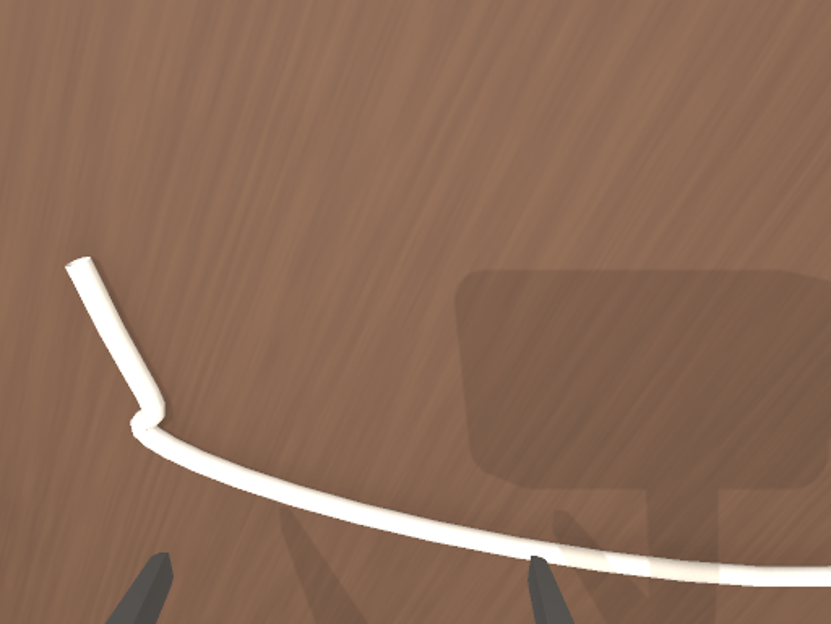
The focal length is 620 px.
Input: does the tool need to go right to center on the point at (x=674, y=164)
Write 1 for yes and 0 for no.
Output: 1
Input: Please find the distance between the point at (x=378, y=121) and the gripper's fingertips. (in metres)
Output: Approx. 0.086 metres
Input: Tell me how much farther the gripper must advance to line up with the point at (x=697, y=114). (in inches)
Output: Approx. 1.7 inches
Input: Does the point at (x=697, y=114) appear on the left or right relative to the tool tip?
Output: Right
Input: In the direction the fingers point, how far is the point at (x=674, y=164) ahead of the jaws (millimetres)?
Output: Approx. 43 millimetres
